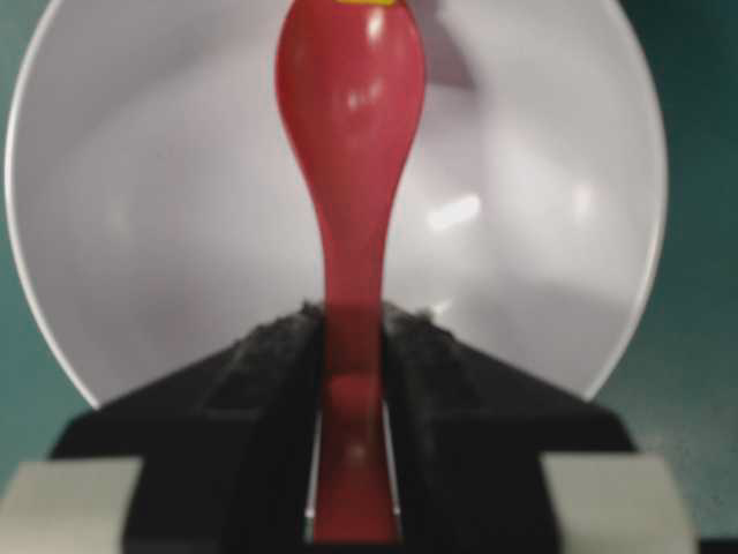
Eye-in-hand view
I'd like to know which is nearer the camera: the spot at (362, 218) or the bowl at (151, 173). -> spot at (362, 218)
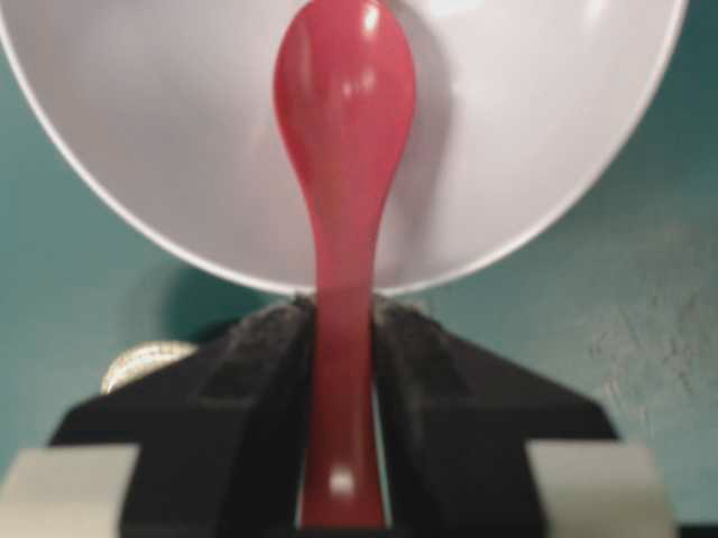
I'd like to know which is nearer the camera: the spot at (53, 501) or the spoon at (343, 258). -> spot at (53, 501)
